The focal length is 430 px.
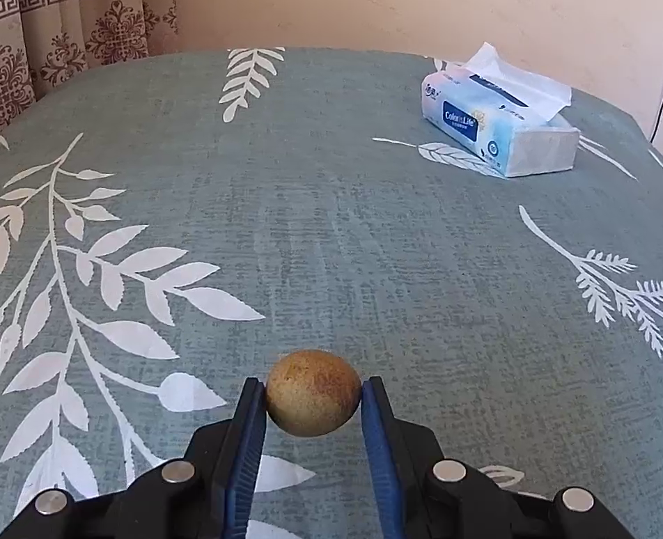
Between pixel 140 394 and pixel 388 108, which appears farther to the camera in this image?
pixel 388 108

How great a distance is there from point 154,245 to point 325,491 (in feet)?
0.53

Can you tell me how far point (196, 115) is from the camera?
1.174 ft

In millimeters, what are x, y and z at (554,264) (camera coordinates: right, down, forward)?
(137, -4, 239)

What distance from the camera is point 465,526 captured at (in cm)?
6.3

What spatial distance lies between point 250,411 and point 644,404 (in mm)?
191

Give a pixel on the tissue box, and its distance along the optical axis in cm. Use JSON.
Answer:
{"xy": [499, 127], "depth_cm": 29.5}

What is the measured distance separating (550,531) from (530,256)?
20.4 cm

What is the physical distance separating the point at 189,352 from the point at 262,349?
1.27 inches

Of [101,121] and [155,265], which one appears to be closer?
[155,265]

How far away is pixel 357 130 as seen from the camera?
0.35 meters

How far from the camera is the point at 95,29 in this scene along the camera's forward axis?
57.2 cm

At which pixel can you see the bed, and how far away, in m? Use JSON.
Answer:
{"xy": [388, 253], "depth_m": 0.235}

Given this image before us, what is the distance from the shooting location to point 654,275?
23.9cm

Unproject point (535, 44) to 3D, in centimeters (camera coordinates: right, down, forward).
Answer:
(57.0, -62.1, 97.2)

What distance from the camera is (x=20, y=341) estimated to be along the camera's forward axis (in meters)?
0.17

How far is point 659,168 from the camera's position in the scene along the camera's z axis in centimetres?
37.7

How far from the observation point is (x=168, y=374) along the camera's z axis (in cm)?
16.8

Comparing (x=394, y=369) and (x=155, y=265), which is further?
(x=155, y=265)
